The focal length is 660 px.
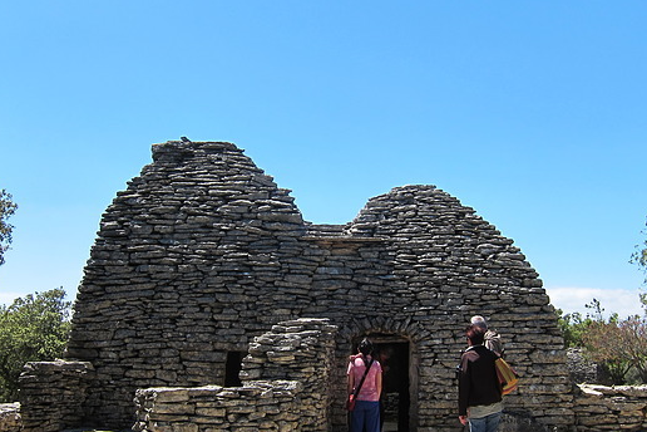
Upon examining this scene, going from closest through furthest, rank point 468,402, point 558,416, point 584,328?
point 468,402
point 558,416
point 584,328

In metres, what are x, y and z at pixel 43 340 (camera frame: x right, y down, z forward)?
(-11.52, 5.13, 26.65)

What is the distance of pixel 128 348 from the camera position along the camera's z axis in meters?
12.4

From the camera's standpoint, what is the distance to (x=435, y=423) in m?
11.9

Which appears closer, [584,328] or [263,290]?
[263,290]

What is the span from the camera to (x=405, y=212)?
531 inches

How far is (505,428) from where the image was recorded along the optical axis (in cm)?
1152

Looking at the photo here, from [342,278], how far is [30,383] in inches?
239

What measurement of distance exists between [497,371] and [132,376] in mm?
7321

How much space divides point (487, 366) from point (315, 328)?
346 centimetres

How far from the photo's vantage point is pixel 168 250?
12813 millimetres

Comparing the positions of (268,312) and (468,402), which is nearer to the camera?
(468,402)

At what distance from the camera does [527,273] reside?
42.2 ft

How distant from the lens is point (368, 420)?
10.3 metres

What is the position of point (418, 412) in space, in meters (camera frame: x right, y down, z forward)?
(1.74, 3.61, 11.99)

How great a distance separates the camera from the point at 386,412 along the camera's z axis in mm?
17949

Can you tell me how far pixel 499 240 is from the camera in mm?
13222

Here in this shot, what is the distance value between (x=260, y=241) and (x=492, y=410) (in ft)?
21.1

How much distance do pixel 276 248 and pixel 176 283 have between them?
205 centimetres

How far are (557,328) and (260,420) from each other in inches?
268

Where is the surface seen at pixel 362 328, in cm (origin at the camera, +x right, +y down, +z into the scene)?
(75, 214, 1246)

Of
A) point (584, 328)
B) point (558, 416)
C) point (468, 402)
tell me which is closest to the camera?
point (468, 402)

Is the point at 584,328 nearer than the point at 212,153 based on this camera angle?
No
